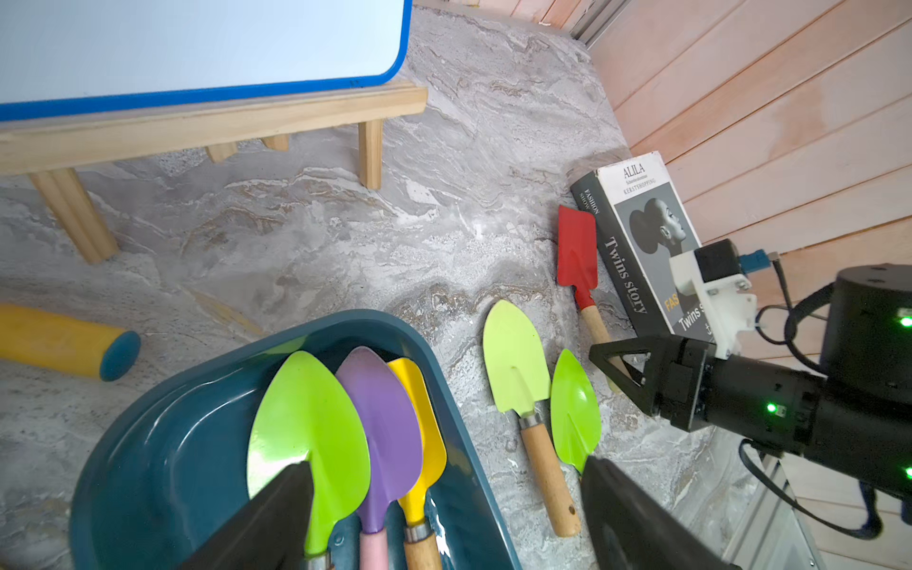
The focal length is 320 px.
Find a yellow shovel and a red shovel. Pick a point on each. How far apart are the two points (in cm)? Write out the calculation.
Yellow shovel: pixel (403, 365), depth ≈ 21.8 cm
Red shovel: pixel (577, 256), depth ≈ 38.2 cm
Difference across the image ≈ 20.5 cm
Depth difference = 38.2 - 21.8 = 16.4 cm
Total distance = √(difference across the image² + depth difference²) = √(20.5² + 16.4²) = 26.3 cm
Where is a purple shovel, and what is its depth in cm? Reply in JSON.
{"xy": [372, 384], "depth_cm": 21.2}
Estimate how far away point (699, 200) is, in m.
0.508
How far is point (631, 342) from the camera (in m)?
0.298
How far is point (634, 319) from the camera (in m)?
0.411
